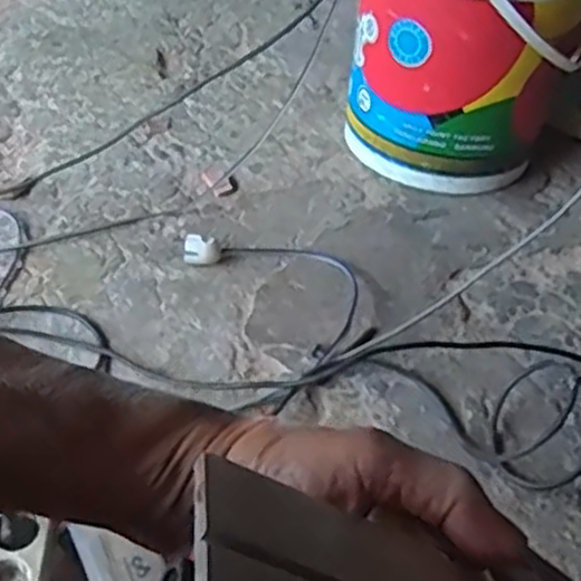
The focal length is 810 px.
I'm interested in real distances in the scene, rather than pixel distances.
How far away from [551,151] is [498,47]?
295mm

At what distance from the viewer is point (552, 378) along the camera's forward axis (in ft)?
2.845

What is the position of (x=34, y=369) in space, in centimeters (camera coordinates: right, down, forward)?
(-9.2, 2.8, 28.6)

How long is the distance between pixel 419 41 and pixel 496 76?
0.102 metres

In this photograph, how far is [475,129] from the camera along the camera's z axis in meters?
1.044

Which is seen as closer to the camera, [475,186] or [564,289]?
[564,289]

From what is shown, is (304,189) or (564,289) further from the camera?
(304,189)

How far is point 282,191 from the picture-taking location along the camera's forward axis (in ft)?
3.622

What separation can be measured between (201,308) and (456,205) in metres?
0.393

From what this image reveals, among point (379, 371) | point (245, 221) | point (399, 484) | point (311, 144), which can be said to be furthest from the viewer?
point (311, 144)

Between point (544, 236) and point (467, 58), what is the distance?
0.825ft

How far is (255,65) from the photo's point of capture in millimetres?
1361

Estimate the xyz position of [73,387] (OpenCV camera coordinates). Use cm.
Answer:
(-7.8, 3.5, 28.8)

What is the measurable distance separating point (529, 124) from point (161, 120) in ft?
1.720

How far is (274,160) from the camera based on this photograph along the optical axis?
3.783 ft

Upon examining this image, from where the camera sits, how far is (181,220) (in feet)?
3.441

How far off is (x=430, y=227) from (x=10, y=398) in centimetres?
84.1

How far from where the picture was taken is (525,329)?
95.2cm

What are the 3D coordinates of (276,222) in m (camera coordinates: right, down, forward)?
(-0.019, -0.088, 1.051)

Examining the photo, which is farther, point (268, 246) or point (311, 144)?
point (311, 144)

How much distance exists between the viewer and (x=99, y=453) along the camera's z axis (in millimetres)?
289

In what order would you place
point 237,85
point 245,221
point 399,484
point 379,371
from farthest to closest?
point 237,85 → point 245,221 → point 379,371 → point 399,484

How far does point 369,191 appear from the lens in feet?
3.645
